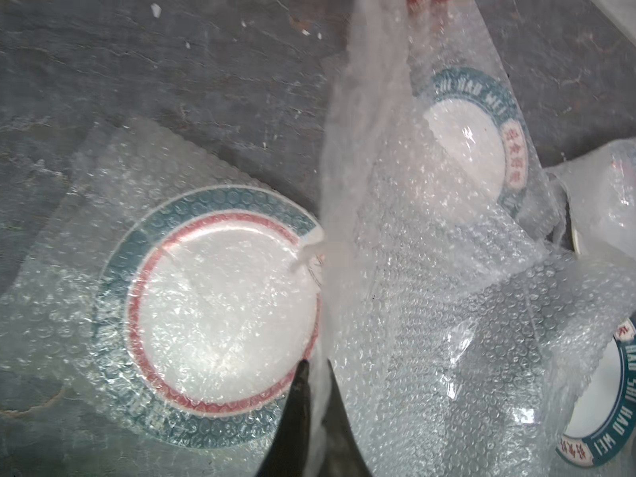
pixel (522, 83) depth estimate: 13.1in.
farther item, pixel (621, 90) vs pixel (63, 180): Pixel (621, 90).
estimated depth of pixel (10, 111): 7.6in.
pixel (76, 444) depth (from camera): 8.2in.
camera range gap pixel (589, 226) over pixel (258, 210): 4.0in.
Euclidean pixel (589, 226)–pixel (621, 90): 8.3in.
